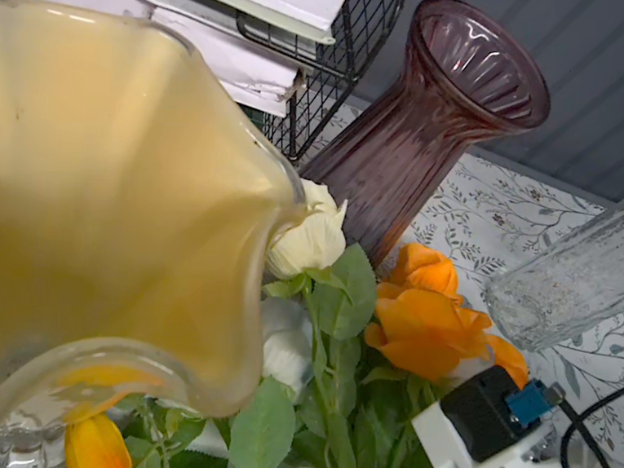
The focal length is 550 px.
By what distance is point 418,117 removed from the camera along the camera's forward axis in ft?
1.122

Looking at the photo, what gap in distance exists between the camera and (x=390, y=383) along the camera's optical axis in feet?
1.280

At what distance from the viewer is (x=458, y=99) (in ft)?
1.011

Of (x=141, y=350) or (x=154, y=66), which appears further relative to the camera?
(x=154, y=66)

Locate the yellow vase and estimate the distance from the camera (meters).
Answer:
(42, 189), 0.216 meters

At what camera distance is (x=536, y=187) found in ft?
2.356

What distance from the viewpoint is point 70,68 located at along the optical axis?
18.7cm

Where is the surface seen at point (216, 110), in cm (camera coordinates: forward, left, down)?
(19.2, 3.5, -4.2)

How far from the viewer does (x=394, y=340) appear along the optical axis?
15.05 inches

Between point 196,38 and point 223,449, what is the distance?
0.245 meters

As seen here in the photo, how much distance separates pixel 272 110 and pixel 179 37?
0.127m

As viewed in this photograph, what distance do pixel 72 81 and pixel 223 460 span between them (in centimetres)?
25.9

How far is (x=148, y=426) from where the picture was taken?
321 mm

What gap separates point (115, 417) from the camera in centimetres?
32.4

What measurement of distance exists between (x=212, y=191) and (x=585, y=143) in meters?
0.658

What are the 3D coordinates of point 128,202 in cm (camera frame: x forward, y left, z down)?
(22.7, 8.0, -1.3)

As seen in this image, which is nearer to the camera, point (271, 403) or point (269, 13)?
point (269, 13)

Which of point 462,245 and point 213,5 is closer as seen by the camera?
point 213,5
